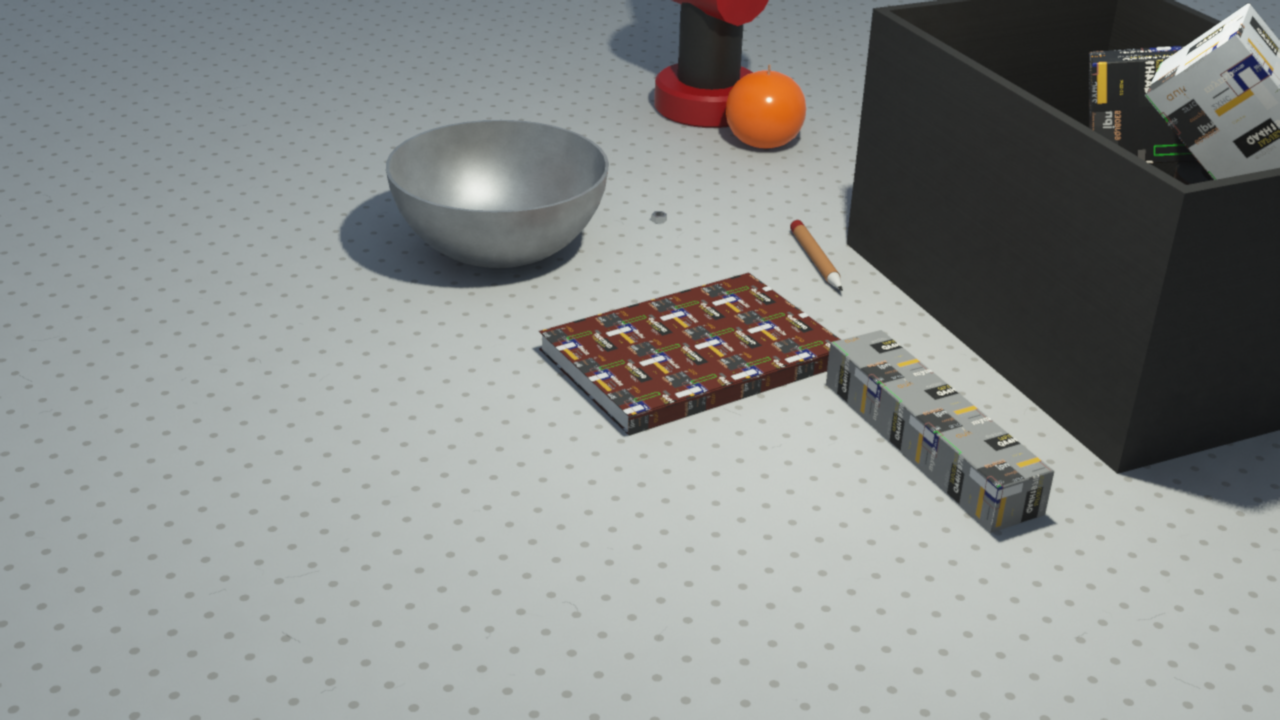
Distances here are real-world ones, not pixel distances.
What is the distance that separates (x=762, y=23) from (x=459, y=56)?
390mm

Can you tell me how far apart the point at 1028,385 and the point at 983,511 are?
0.17 metres

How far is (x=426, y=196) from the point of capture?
1.35 meters

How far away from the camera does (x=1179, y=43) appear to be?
127.6 cm

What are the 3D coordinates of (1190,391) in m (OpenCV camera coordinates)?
(0.387, 0.022, 1.054)

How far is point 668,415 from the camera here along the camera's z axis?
43.37 inches

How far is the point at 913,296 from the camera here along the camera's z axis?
1.27 metres

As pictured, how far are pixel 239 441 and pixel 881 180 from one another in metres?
0.58

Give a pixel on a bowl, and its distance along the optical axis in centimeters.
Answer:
(497, 182), 138.5 centimeters

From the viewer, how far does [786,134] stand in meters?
1.51

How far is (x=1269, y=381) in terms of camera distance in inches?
42.72

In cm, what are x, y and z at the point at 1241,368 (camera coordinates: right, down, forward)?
(42.7, 0.6, 106.4)

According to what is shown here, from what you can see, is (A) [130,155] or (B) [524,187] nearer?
(B) [524,187]

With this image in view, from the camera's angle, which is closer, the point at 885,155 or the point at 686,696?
the point at 686,696

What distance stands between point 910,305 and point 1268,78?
1.151ft

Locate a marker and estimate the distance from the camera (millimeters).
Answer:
[816,254], 1316 millimeters

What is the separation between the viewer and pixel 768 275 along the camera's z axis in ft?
4.28

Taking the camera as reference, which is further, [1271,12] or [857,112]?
[1271,12]

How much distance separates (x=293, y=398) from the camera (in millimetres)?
1120
